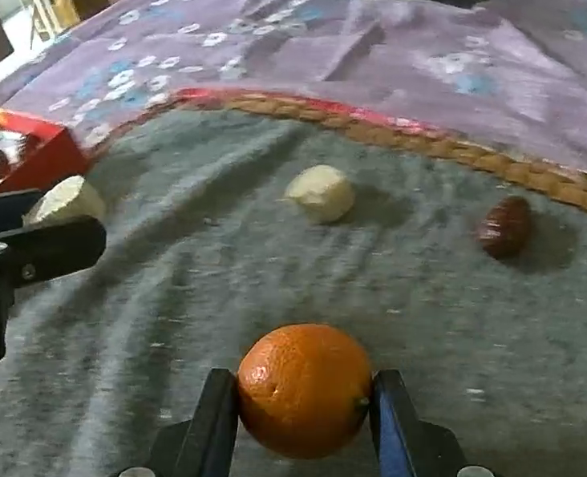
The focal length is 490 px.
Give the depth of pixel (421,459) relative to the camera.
7.7 centimeters

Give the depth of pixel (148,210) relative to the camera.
24.0 centimeters

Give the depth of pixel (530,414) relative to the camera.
14.0 centimeters

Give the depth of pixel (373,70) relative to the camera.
29.7 centimeters

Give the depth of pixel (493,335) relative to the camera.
16.2 centimeters

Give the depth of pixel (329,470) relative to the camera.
14.2 centimeters

